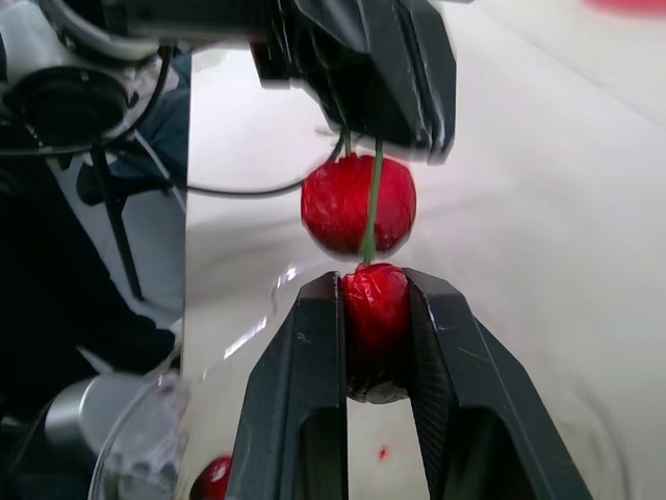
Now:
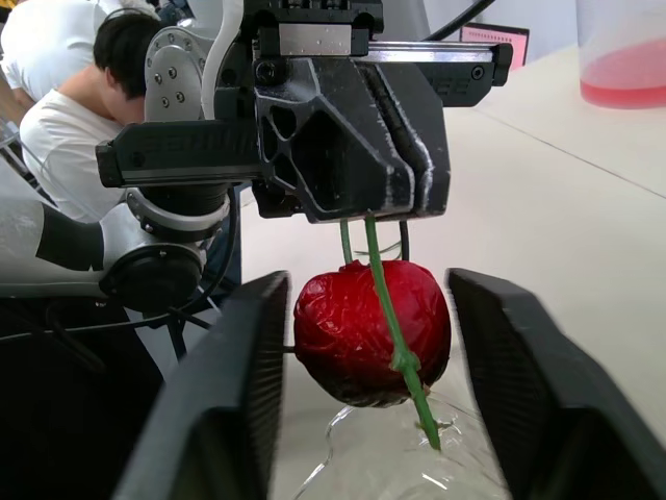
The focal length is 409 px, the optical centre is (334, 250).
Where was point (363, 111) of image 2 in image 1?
on the gripper
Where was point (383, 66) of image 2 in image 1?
on the gripper
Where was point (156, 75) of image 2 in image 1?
out of view
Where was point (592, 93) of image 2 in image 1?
out of view
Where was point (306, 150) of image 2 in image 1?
on the gripper
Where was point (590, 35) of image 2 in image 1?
out of view
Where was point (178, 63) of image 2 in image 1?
out of view
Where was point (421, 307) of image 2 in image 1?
moved
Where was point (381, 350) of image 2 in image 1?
moved
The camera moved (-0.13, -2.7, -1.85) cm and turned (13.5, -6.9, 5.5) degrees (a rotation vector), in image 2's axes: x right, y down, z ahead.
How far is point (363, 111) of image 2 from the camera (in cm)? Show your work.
Same point in image 1: it moves with the camera, so can't triangulate
Estimated depth ≈ 6.9 cm
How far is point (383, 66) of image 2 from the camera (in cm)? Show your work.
Same point in image 1: it moves with the camera, so can't triangulate
Estimated depth ≈ 8.1 cm
